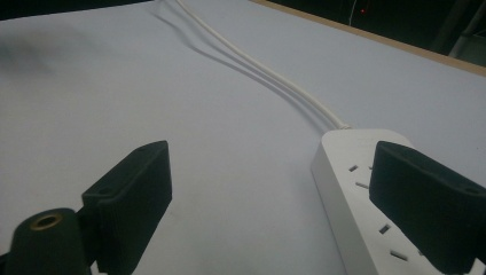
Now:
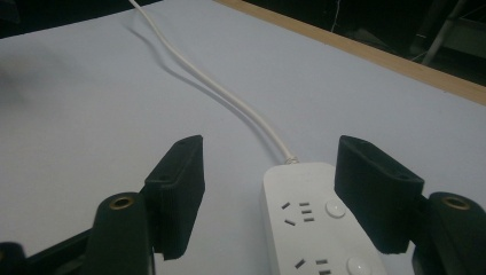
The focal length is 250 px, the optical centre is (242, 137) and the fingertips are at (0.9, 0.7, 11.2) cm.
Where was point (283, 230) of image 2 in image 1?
[356, 194]
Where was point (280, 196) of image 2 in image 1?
[344, 159]
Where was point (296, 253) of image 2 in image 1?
[377, 218]
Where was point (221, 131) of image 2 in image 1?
[259, 105]
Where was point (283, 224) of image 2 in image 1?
[355, 186]
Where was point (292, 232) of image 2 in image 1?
[367, 195]
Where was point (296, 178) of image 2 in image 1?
[359, 142]
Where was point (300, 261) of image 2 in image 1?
[385, 226]
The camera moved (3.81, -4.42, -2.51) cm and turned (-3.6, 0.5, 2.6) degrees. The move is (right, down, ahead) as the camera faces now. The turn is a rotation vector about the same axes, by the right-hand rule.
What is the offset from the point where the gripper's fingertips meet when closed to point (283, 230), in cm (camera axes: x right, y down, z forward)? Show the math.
Same point in image 1: (356, 194)
Lens distortion: small
Without the rotation = (356, 194) rotated by (3.6, -0.5, -2.6) degrees = (354, 172)
Shift in x = 354 − 283 = 71 px
Pixels from centre = 354 − 242 = 112 px
Depth = (focal length × move right − pixels from centre × move ahead) ÷ shift = (250 × 3.81 − 112 × (-2.51)) ÷ 71 = (952.5 − (-281.12)) ÷ 71 = 1233.62 ÷ 71 = 17.4 cm
Right of the camera = (x − centre x) × depth ÷ focal length = (283 − 242) × 17.4 ÷ 250 = 2.9 cm
Down from the camera = (y − centre y) × depth ÷ focal length = (230 − 137) × 17.4 ÷ 250 = 6.5 cm
From the fingertips = (right, down, depth) − fingertips = (2.9, 6.5, 17.4) − (0.9, 0.7, 11.2) = (2.0, 5.8, 6.2) cm
Would closing now pinch that exact spot? no
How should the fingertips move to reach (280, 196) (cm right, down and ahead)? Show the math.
Same point in image 1: (344, 159)
Lens distortion: small
Without the rotation = (344, 159) rotated by (3.6, -0.5, -2.6) degrees = (342, 139)
Shift in x = 342 − 280 = 62 px
Pixels from centre = 342 − 242 = 100 px
Depth = (focal length × move right − pixels from centre × move ahead) ÷ shift = (250 × 3.81 − 100 × (-2.51)) ÷ 62 = (952.5 − (-251)) ÷ 62 = 1203.5 ÷ 62 = 19.4 cm
Right of the camera = (x − centre x) × depth ÷ focal length = (280 − 242) × 19.4 ÷ 250 = 2.9 cm
Down from the camera = (y − centre y) × depth ÷ focal length = (196 − 137) × 19.4 ÷ 250 = 4.6 cm
From the fingertips = (right, down, depth) − fingertips = (2.9, 4.6, 19.4) − (0.9, 0.7, 11.2) = (2.0, 3.9, 8.2) cm
Would closing now pinch that exact spot? no
